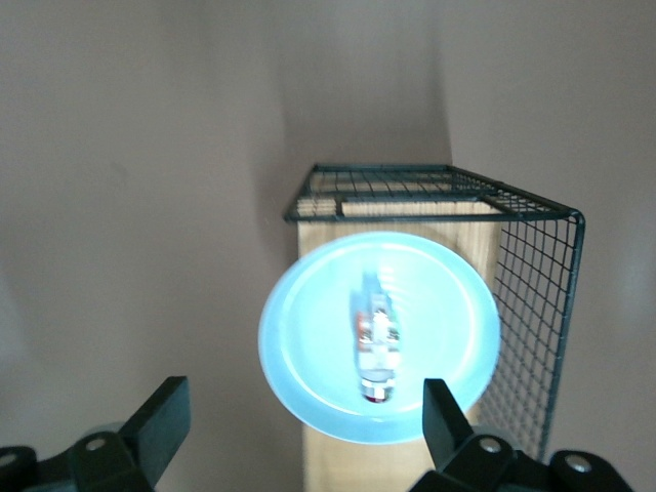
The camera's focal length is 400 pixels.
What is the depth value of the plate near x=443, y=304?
Approximately 31.3 cm.
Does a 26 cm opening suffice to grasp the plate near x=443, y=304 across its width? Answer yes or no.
Yes.
